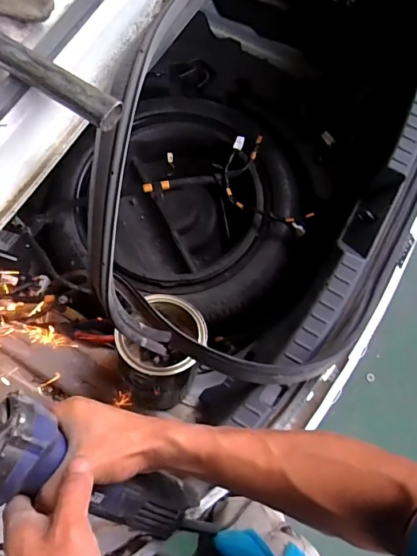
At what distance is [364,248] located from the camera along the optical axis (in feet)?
2.299

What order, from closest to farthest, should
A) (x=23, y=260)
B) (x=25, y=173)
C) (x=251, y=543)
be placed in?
(x=25, y=173), (x=251, y=543), (x=23, y=260)

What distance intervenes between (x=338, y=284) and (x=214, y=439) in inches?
14.59

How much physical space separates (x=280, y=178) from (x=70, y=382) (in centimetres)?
63.2

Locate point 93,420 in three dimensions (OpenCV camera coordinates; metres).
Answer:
(-0.100, 0.123, 0.375)

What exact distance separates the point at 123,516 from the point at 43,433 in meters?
0.119

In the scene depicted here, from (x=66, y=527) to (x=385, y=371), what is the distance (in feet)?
4.314

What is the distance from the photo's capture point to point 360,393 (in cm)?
137.0

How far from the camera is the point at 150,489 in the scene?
41.1cm

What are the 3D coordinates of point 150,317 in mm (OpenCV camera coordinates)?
(-98, 67, 732)

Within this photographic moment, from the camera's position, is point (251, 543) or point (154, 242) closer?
point (251, 543)

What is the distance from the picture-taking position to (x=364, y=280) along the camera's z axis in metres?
0.677

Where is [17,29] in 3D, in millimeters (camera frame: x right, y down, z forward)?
(-153, -200, 348)

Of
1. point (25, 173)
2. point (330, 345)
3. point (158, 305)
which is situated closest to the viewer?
point (25, 173)

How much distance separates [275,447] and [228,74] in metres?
0.961

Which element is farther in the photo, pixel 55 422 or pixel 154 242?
pixel 154 242

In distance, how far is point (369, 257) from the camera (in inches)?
27.17

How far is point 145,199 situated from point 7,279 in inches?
14.35

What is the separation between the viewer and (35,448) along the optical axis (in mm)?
338

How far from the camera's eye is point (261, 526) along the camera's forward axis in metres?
0.546

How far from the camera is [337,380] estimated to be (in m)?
0.849

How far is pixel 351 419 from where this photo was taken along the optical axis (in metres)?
1.360

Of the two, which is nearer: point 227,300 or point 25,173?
point 25,173
